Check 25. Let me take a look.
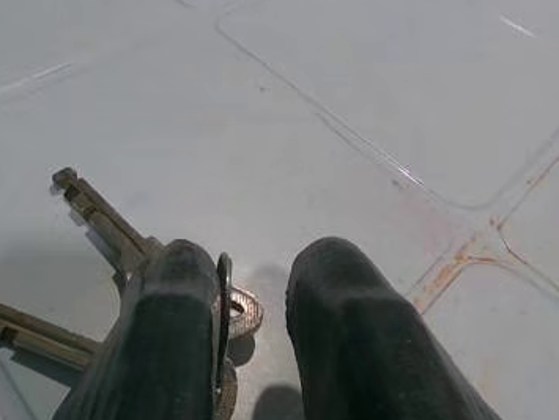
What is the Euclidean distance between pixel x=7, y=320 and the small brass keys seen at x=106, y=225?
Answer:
approx. 0.031 metres
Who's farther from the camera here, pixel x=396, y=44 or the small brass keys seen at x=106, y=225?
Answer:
pixel x=396, y=44
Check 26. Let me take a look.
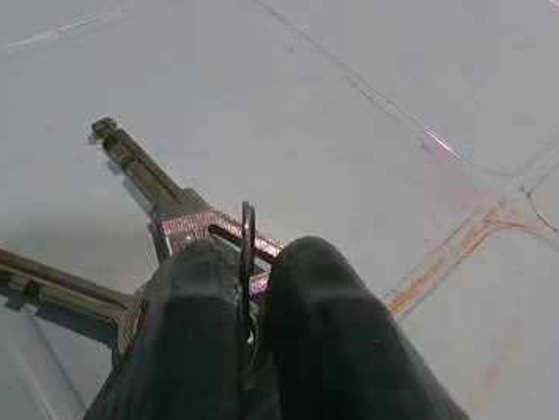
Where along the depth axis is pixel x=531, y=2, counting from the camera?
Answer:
approx. 0.250 metres
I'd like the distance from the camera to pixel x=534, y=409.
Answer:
approx. 0.120 metres
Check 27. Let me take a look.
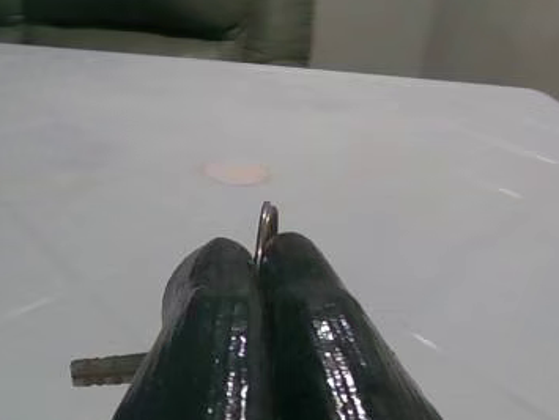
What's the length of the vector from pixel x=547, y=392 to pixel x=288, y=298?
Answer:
approx. 0.232 metres
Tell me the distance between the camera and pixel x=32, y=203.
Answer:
approx. 0.362 metres
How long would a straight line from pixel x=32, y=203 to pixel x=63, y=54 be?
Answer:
approx. 0.496 metres
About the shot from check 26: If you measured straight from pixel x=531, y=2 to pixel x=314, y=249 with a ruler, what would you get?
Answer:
approx. 0.193 metres
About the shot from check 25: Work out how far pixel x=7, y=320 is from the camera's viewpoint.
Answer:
approx. 0.110 metres
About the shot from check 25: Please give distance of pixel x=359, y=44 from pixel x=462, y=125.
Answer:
approx. 0.048 metres
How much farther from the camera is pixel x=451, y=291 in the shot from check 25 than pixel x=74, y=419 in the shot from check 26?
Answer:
0.050 metres
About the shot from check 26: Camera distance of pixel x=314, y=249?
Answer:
approx. 0.097 metres
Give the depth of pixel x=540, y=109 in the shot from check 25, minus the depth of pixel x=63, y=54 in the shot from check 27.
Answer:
-0.583 metres
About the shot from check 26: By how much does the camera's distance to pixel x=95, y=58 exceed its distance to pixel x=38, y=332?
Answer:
approx. 0.061 metres
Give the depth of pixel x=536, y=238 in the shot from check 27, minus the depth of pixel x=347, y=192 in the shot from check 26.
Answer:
0.276 metres
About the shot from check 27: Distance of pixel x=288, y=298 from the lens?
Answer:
approx. 0.077 metres
